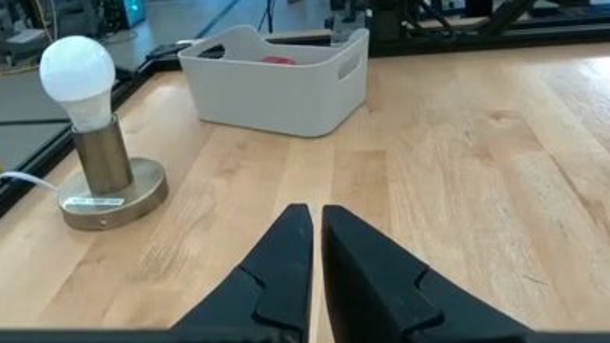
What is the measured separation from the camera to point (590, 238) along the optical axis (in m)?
0.367

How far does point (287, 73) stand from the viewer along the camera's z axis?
1.624ft

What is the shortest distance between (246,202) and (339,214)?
34.8 centimetres

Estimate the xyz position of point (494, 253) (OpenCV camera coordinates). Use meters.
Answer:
(0.130, 0.056, 0.363)

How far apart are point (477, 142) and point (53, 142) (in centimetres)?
45.7

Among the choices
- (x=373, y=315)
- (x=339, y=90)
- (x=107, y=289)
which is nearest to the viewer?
(x=373, y=315)

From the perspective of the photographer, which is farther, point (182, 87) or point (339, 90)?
point (182, 87)

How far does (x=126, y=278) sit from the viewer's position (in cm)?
36.9

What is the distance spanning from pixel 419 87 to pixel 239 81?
0.234 m

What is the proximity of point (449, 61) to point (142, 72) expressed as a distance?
1.506 feet

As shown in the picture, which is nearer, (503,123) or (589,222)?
(589,222)

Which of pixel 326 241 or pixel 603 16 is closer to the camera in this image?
pixel 326 241

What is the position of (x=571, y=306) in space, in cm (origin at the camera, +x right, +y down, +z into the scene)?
(15.9, 8.0, 31.8)

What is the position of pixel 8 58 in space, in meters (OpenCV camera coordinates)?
(-2.329, -0.885, 3.703)

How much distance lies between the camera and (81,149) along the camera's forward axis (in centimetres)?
42.0

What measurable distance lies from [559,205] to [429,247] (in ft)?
0.370

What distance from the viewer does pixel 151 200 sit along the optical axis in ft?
1.445

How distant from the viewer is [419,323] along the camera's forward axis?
0.062m

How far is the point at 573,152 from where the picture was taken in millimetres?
466

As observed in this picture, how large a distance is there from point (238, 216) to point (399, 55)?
428 mm

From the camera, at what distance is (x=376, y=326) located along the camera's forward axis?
0.235 feet

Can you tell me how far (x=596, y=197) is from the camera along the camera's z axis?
407 millimetres

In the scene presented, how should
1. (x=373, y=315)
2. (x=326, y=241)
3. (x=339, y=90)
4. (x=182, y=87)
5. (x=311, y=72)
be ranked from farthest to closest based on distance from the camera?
1. (x=182, y=87)
2. (x=339, y=90)
3. (x=311, y=72)
4. (x=326, y=241)
5. (x=373, y=315)
